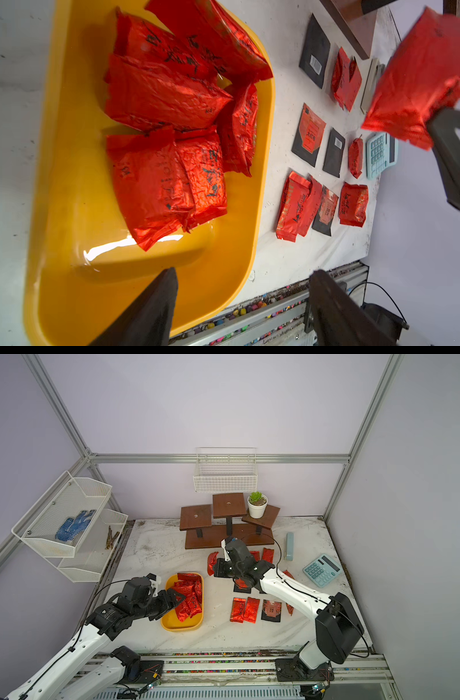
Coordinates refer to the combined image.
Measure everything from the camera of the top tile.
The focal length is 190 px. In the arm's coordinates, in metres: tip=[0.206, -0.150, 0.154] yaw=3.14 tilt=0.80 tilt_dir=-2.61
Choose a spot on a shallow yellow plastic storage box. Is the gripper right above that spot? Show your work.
Shallow yellow plastic storage box: at (64, 180)
Spot straight below the gripper: (167, 221)
Offset right in the image ≈ -0.065 m
Offset up in the image ≈ 0.041 m
Image right, in the arm's axes = (cos(yaw), sin(yaw)) = (cos(3.14), sin(3.14)) = (-1.000, 0.002)
Image up, in the arm's axes = (-sin(yaw), cos(yaw)) = (-0.002, -1.000)
Move = offset right · image right + offset up · image up = -0.065 · (-1.000, 0.002) + 0.041 · (-0.002, -1.000) = (0.065, -0.041) m
New position = tip + move = (0.206, -0.150) + (0.065, -0.041) = (0.271, -0.191) m
Length of the move = √(0.065² + (-0.041)²) = 0.077 m
Lined up (within 0.02 m)? 0.077 ≥ 0.02, so no
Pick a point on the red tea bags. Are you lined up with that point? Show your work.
Red tea bags: at (159, 98)
Spot straight below the gripper: (167, 221)
Offset right in the image ≈ -0.007 m
Offset up in the image ≈ 0.097 m
Image right, in the arm's axes = (cos(yaw), sin(yaw)) = (cos(3.14), sin(3.14)) = (-1.000, 0.002)
Image up, in the arm's axes = (-sin(yaw), cos(yaw)) = (-0.002, -1.000)
Move = offset right · image right + offset up · image up = -0.007 · (-1.000, 0.002) + 0.097 · (-0.002, -1.000) = (0.007, -0.097) m
New position = tip + move = (0.206, -0.150) + (0.007, -0.097) = (0.213, -0.247) m
Length of the move = √(0.007² + (-0.097)²) = 0.097 m
Lined up (within 0.02 m)? 0.097 ≥ 0.02, so no
